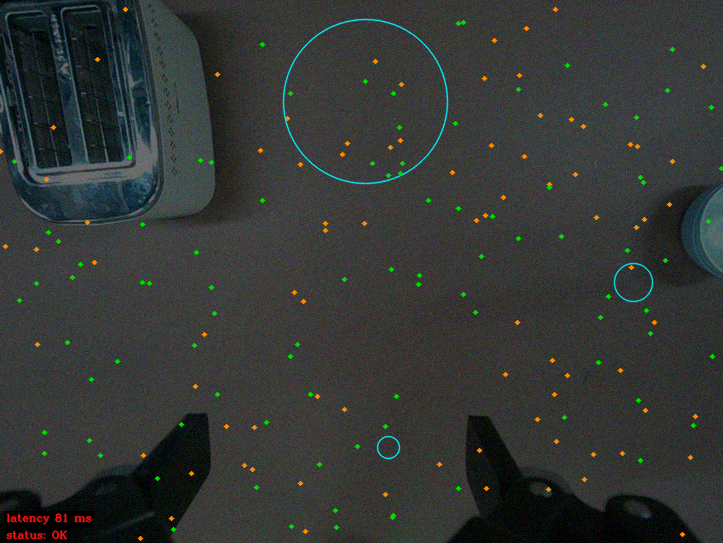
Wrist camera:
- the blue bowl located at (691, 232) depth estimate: 554 millimetres
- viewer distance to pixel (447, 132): 584 millimetres
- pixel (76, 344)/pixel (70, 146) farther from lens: Pixel (76, 344)
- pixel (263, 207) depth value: 603 millimetres
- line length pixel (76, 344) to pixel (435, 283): 532 millimetres
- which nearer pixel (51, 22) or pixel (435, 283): Pixel (51, 22)
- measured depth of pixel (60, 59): 417 millimetres
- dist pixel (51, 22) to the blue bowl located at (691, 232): 750 millimetres
